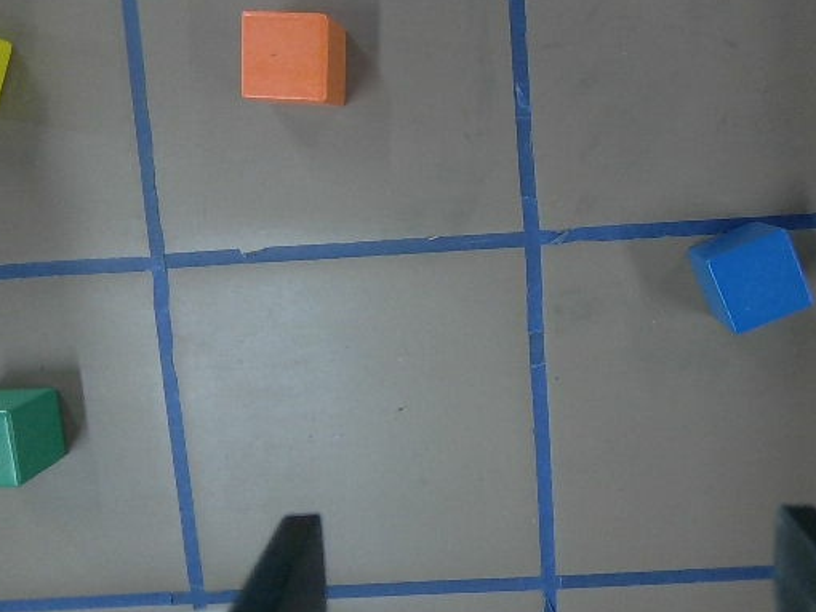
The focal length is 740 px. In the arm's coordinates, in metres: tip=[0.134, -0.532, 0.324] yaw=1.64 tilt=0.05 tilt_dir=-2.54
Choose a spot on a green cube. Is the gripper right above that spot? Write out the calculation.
Green cube: pixel (18, 425)
Going straight down, the gripper lands at: (522, 312)
Error right in the image ≈ -0.314 m
Error up in the image ≈ -0.058 m
Image right, in the arm's axes = (cos(yaw), sin(yaw)) = (cos(1.64), sin(1.64)) = (-0.069, 0.998)
Image up, in the arm's axes = (-sin(yaw), cos(yaw)) = (-0.998, -0.069)
Move = error right · image right + error up · image up = -0.314 · (-0.069, 0.998) + (-0.058) · (-0.998, -0.069) = (0.080, -0.309) m
Target = tip + move = (0.134, -0.532) + (0.080, -0.309) = (0.214, -0.841) m
Distance to move = √(0.080² + (-0.309)²) = 0.319 m
Lined up (within 0.02 m)? 0.319 ≥ 0.02, so no
